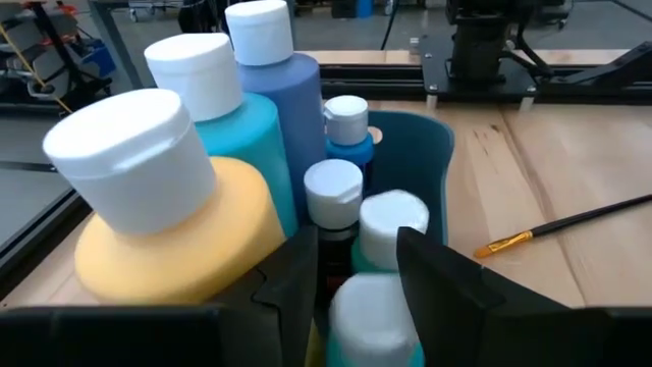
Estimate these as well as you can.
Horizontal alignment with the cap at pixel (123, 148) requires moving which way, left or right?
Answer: Left
